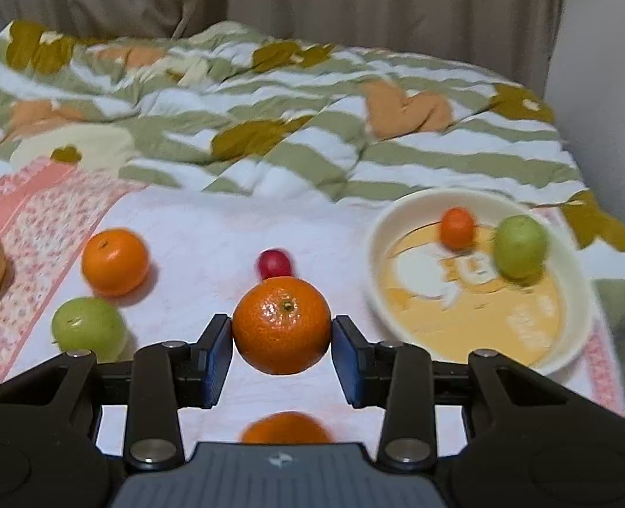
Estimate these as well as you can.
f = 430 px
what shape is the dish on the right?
It's round with a raised rim.
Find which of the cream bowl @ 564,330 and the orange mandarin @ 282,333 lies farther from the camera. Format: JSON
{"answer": "cream bowl"}
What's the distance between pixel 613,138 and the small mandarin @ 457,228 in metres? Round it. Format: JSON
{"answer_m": 0.83}
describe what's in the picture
A two-fingered gripper holds an orange citrus fruit over a white cloth with other fruit around it, a bowl on the right and a patterned quilt behind.
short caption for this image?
Gripper holding an orange citrus fruit
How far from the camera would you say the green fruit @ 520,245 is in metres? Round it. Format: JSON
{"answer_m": 0.33}
